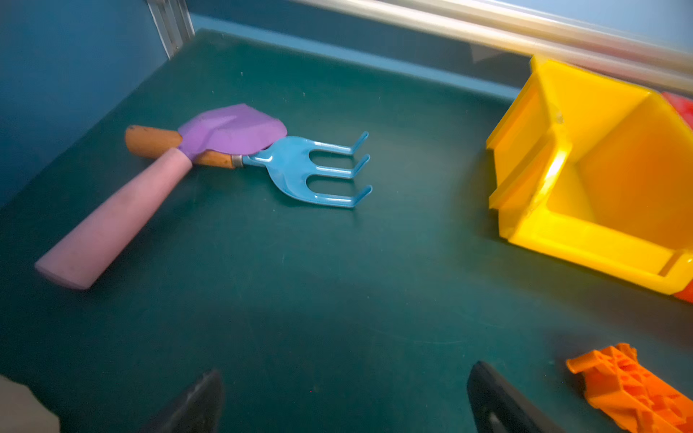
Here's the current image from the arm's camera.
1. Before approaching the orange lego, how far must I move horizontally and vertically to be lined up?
right: 6.3 inches; down: 2.0 inches
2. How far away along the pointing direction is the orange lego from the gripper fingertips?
about 0.8 inches
